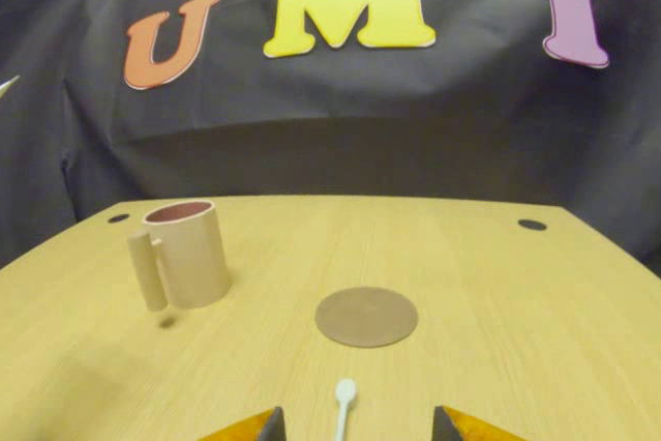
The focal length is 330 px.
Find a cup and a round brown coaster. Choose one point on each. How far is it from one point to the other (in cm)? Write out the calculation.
Cup: pixel (178, 257), depth ~ 27.3 cm
Round brown coaster: pixel (366, 317), depth ~ 29.4 cm
Difference in the image plane ~ 18.4 cm
Depth difference = 29.4 - 27.3 = 2.1 cm
Total distance = sqrt(difference in the image plane**2 + depth difference**2) = sqrt(18.4**2 + 2.1**2) = 18.5 cm
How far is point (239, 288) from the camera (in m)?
0.343
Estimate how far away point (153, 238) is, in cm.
25.8
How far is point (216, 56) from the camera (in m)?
0.556
